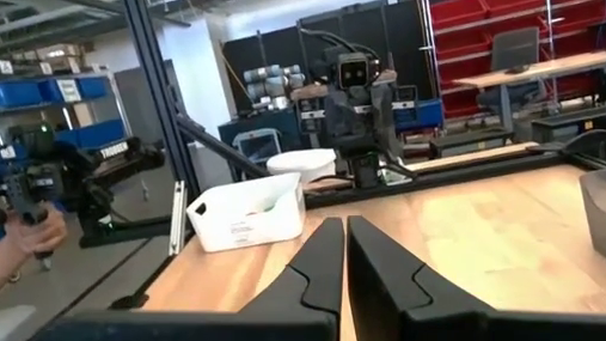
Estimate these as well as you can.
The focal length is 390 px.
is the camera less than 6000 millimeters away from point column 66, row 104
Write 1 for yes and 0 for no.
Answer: 1
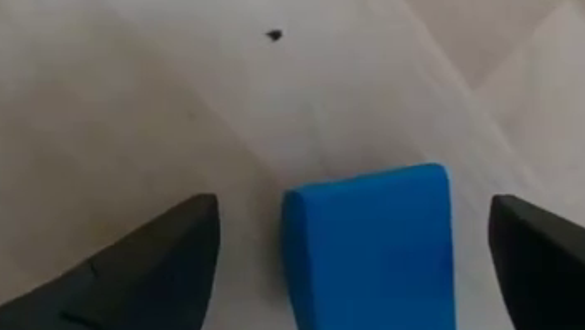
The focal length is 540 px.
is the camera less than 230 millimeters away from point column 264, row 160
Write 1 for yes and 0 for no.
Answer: 1
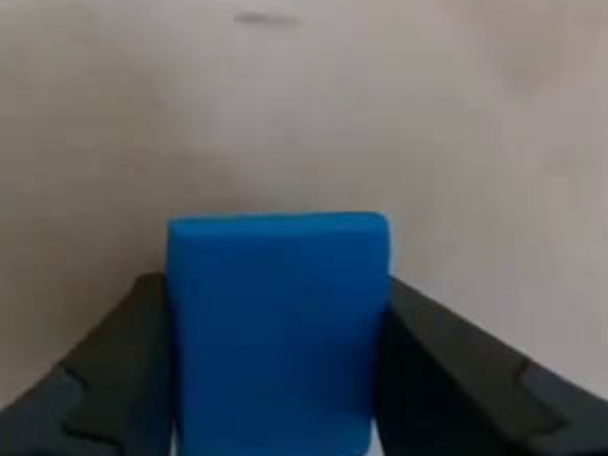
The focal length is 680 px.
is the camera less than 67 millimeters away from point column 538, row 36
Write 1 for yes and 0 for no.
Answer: 0
